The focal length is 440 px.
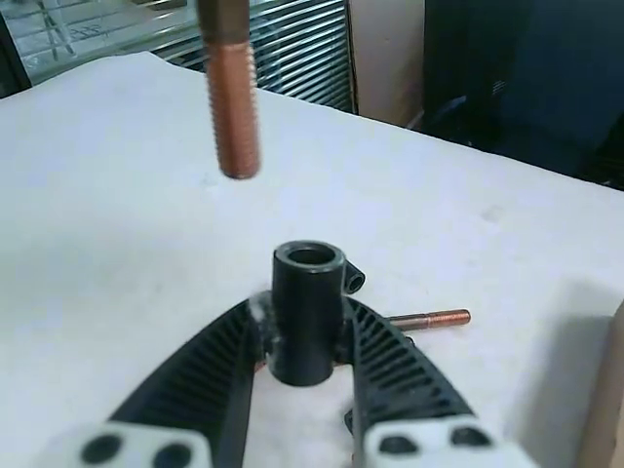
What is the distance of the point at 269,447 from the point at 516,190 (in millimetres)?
295

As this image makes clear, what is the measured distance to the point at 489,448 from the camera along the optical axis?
7.4 centimetres

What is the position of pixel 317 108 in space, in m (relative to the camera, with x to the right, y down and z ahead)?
(-0.005, -0.152, 0.533)

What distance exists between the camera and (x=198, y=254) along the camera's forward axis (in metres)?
0.339

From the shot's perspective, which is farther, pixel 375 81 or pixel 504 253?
pixel 375 81

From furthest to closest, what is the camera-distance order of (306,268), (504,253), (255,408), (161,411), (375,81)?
(375,81) → (504,253) → (255,408) → (306,268) → (161,411)

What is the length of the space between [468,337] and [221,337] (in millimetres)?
203

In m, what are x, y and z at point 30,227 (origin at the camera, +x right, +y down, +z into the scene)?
(-0.243, -0.006, 0.369)

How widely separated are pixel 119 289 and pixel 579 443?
0.967 ft

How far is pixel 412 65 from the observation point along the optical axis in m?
1.360

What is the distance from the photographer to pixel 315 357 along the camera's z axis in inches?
4.63

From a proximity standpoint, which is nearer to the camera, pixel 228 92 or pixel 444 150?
pixel 228 92

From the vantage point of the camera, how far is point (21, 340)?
281mm

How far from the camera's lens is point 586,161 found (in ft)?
1.427

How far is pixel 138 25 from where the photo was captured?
2.440 ft

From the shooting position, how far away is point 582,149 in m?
0.422

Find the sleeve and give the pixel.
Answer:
(309, 293)

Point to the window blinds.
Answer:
(293, 40)

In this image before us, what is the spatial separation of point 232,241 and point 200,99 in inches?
11.40
